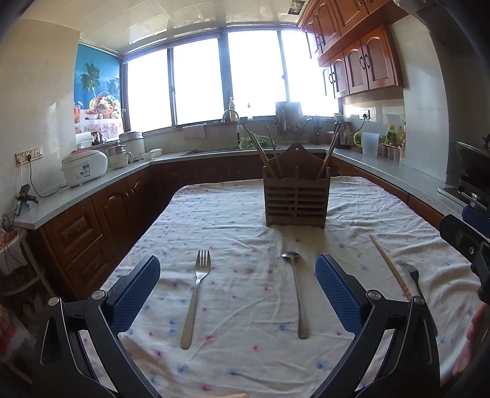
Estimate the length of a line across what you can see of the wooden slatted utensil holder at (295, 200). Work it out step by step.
Physical size: about 19.2 cm
Edge pixels: (295, 225), (299, 143)
Size in the image = sqrt((299 - 295)^2 + (225 - 143)^2) = 82 px
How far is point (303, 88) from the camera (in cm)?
178.9
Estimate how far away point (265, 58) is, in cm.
170.1
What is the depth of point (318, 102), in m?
1.811
